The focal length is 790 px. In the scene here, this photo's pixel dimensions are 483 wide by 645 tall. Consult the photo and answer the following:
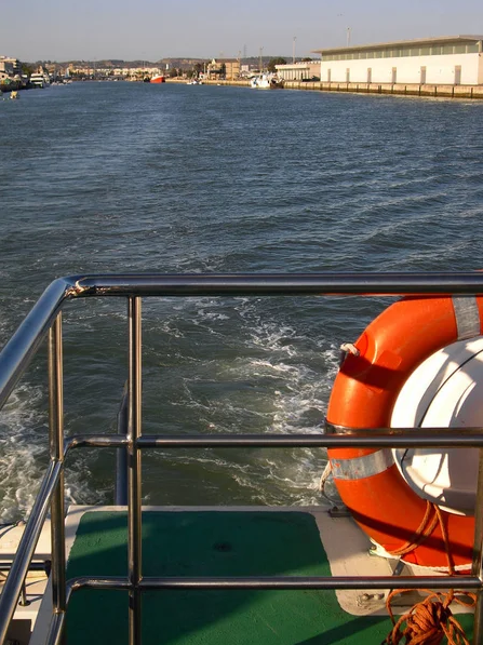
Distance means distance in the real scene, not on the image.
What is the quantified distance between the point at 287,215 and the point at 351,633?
15.4 meters

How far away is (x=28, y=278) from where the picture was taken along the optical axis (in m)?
12.4

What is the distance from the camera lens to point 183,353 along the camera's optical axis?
966 cm

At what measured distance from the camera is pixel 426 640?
213cm

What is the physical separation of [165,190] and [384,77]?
5824 centimetres

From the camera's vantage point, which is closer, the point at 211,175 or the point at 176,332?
the point at 176,332

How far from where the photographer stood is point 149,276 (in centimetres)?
158

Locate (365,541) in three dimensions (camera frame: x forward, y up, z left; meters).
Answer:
(2.60, -0.72, -0.41)

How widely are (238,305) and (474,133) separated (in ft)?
89.4

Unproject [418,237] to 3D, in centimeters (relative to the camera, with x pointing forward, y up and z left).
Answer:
(1539, 166, -344)

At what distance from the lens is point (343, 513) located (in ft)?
9.02

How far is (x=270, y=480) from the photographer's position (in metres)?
7.04

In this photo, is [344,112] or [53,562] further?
[344,112]

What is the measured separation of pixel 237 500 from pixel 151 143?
27.0 metres

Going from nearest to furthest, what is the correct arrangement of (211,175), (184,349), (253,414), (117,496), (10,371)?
(10,371), (117,496), (253,414), (184,349), (211,175)

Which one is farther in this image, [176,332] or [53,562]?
[176,332]

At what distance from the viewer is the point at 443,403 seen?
94.3 inches

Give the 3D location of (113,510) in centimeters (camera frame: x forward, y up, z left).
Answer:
(278, -66, 45)

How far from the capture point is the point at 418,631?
2.13 meters

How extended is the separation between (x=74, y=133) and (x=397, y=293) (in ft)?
119

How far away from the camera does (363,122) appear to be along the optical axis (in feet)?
140

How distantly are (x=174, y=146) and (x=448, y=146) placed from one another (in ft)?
34.8

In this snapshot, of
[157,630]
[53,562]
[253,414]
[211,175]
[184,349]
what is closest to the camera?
[53,562]
